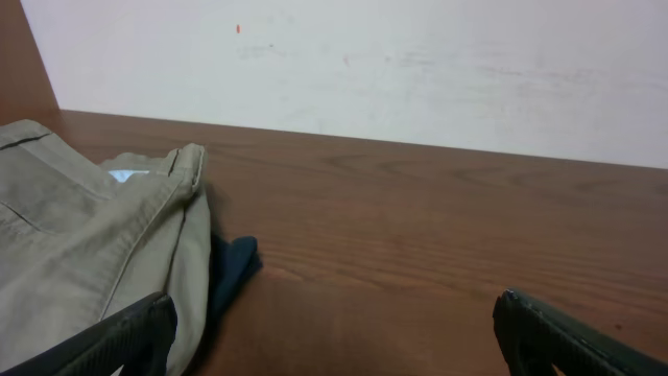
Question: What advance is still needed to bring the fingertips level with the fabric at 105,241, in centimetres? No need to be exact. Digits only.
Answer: 11

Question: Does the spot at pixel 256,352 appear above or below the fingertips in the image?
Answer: below

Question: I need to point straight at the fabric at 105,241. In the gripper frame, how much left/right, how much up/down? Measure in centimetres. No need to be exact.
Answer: left by 15, down by 5

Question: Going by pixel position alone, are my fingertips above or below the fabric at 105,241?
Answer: below

